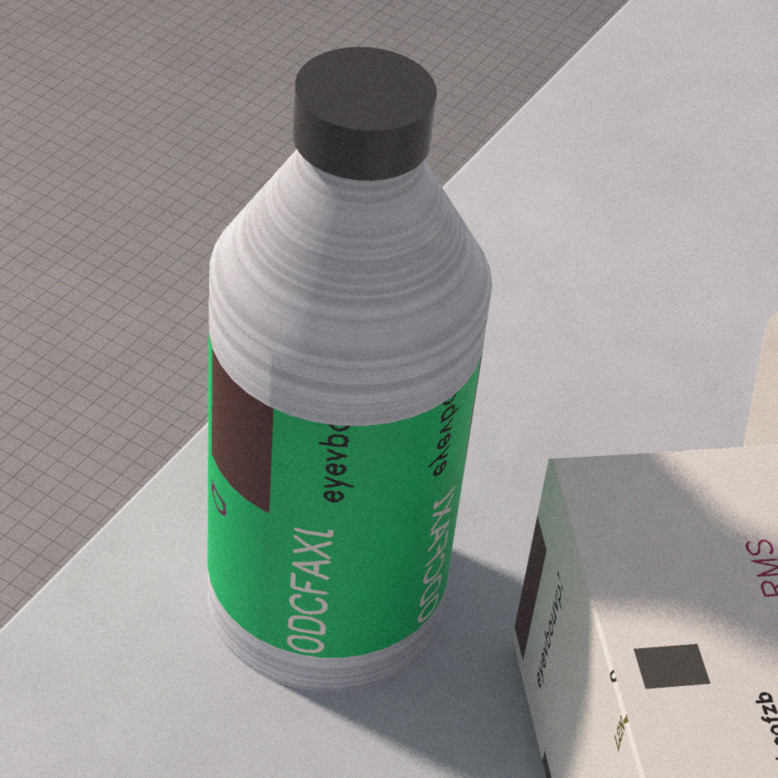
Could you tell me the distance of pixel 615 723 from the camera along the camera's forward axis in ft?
1.28

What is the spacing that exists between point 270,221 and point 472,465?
0.538 feet

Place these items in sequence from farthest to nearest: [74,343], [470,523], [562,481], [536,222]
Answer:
[74,343], [536,222], [470,523], [562,481]

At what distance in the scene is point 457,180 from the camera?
63.2 cm

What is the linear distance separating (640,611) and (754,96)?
333 millimetres

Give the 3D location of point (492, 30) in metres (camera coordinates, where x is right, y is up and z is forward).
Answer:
(0.128, 0.442, 2.198)

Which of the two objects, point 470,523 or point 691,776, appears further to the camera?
point 470,523

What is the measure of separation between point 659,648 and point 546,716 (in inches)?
2.55

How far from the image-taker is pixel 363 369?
0.39m

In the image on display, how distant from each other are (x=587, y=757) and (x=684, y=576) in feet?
0.16

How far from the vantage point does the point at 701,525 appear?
424mm

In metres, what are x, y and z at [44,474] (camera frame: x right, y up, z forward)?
(-0.315, -0.078, 1.631)

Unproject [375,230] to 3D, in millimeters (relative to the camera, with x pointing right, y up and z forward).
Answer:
(-3, 34, 382)

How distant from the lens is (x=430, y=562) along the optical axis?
454 millimetres

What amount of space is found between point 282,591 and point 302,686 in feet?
0.12

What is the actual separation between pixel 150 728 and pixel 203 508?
76mm

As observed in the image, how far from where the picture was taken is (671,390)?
0.56 m

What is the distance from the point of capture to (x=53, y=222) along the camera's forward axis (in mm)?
1880

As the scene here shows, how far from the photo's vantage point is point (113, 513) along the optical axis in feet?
5.26

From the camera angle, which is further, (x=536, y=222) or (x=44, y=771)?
(x=536, y=222)

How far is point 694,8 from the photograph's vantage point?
72.4 cm

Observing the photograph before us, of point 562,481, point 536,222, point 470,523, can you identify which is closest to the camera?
point 562,481

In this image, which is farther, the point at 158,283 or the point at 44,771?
the point at 158,283
